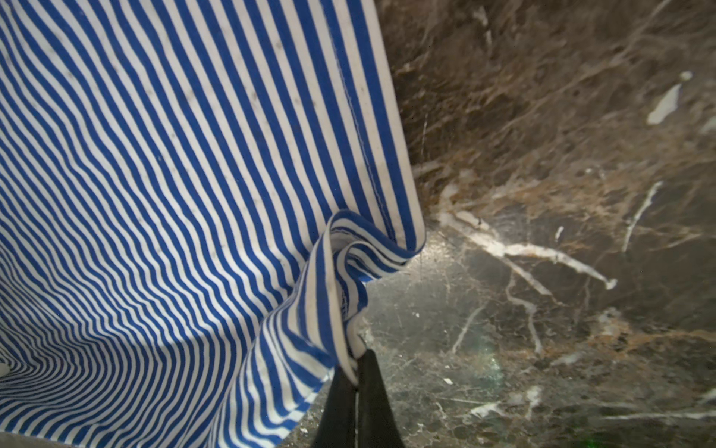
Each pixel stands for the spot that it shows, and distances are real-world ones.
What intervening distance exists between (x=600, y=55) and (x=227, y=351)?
214mm

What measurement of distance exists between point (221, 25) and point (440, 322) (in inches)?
6.12

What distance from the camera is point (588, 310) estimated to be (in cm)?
11.7

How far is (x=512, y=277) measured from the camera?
0.117 m

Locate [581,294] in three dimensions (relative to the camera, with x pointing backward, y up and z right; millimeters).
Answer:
(-114, -30, 102)

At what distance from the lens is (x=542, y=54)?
0.276ft

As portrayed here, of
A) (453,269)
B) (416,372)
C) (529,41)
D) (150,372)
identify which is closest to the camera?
(529,41)

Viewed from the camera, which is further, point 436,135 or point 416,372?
point 416,372

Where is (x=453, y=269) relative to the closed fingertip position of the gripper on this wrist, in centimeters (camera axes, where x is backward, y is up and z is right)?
(-2.6, 2.9, 4.6)

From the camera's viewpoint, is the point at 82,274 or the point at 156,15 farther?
the point at 82,274

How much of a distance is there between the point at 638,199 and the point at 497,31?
0.080m

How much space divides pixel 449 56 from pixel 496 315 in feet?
0.365

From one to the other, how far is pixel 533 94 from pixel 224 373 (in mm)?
205

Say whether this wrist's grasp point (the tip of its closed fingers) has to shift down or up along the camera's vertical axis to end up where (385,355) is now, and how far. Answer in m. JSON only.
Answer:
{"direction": "down", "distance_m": 0.024}

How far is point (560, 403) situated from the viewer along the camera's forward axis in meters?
0.141

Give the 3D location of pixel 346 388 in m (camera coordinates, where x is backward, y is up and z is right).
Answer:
(-0.075, -0.046, -0.003)

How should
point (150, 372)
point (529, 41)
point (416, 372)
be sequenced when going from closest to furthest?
1. point (529, 41)
2. point (416, 372)
3. point (150, 372)

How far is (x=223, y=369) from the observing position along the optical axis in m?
0.155

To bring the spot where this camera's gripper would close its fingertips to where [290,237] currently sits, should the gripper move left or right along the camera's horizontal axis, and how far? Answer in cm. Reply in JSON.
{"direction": "left", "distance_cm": 3.2}

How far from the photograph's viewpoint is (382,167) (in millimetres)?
98

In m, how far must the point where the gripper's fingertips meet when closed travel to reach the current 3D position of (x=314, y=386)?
0.019

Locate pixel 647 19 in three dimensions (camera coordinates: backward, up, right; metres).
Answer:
(-0.077, 0.058, 0.089)

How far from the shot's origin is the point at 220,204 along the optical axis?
11.8 cm

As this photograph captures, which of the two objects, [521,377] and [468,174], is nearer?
[468,174]

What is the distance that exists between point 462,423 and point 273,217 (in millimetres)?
170

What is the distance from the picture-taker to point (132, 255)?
0.141m

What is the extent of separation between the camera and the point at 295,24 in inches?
3.43
